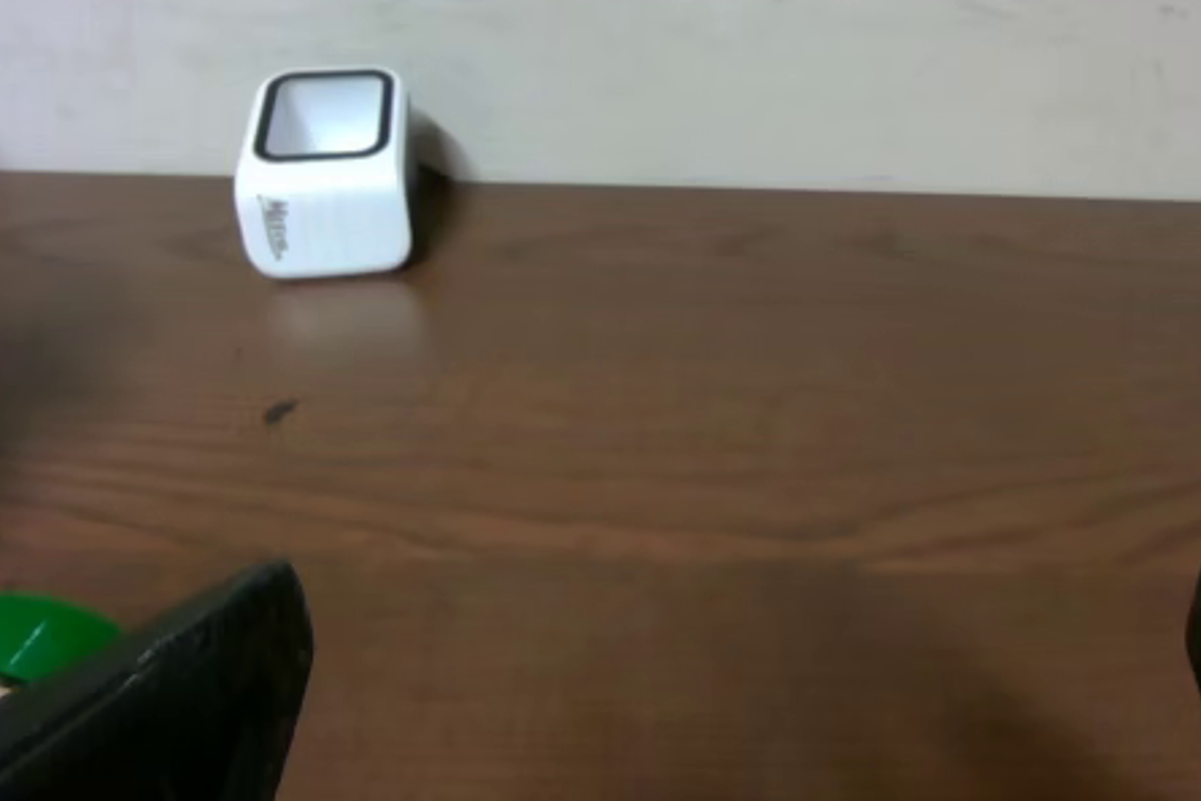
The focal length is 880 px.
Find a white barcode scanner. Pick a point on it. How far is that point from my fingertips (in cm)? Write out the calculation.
Where the fingertips would meet: at (732, 633), depth ≈ 9.5 cm
White barcode scanner: at (325, 165), depth ≈ 47.0 cm
Forward = object depth - fingertip depth = 47.0 - 9.5 = 37.5 cm
Right of the fingertips ≈ -22.0 cm
Down from the fingertips ≈ -11.4 cm
Total distance = √(forward² + right² + down²) = √(37.5² + (-22.0)² + (-11.4)²) = 44.9 cm
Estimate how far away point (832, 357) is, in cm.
43.2
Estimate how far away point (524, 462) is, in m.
0.362
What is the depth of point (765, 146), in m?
0.600
